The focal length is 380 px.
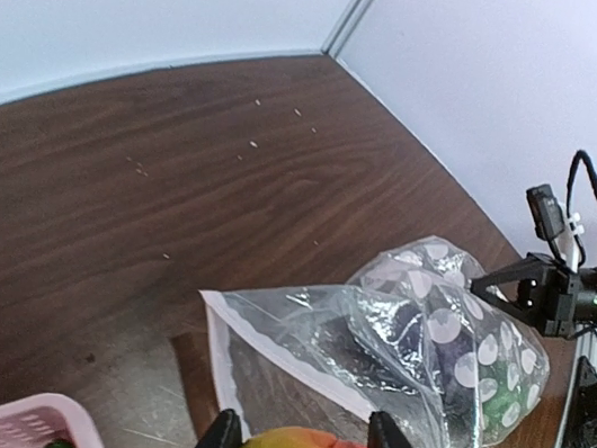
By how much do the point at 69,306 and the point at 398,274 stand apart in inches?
10.22

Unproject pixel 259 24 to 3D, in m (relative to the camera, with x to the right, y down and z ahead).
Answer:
(-0.060, -0.310, 0.531)

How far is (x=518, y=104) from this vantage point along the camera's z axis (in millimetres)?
539

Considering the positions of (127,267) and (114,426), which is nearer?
(114,426)

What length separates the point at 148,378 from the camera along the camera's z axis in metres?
0.232

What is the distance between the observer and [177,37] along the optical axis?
44.4cm

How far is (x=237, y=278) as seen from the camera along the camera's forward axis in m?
0.313

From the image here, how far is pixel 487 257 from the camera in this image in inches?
20.21

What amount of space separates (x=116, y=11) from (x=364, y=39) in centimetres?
48.5

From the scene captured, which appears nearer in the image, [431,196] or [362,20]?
[431,196]

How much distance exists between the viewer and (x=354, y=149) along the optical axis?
1.682 ft

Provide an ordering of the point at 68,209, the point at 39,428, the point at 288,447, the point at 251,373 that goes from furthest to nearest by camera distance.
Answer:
the point at 68,209 > the point at 251,373 > the point at 39,428 > the point at 288,447

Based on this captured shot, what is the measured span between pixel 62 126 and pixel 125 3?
6.25 inches

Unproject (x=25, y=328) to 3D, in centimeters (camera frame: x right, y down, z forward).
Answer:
(-18.9, 7.1, 20.8)

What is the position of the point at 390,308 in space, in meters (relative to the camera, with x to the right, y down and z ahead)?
(0.063, 0.058, 0.251)

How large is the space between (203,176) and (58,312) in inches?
7.50

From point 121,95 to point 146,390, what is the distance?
0.313m

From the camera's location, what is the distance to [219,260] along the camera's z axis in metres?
0.315

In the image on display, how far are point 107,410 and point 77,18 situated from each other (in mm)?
374

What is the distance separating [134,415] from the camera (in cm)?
21.2

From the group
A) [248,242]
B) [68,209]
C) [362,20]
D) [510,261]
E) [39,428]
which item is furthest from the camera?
[362,20]

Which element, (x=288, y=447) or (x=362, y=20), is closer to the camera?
(x=288, y=447)

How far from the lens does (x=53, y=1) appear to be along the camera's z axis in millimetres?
280
